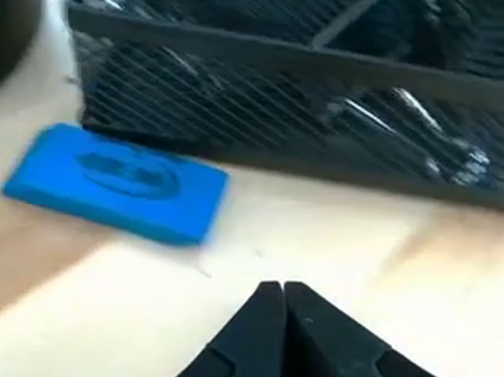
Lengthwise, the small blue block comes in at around 1.8 inches.
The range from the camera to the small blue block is 4.8 inches.
